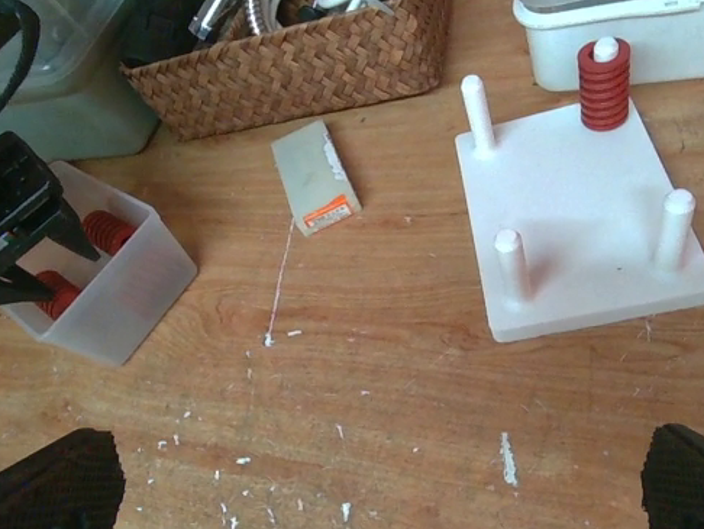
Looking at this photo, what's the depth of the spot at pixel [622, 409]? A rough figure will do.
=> 0.28 meters
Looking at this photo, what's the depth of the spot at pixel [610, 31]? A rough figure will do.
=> 0.35 meters
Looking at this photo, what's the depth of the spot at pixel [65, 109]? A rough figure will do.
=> 0.49 meters
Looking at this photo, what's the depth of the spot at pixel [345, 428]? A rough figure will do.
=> 0.33 meters
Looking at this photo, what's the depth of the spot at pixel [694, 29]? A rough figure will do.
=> 0.34 meters
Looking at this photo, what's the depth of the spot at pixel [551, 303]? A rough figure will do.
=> 0.31 meters
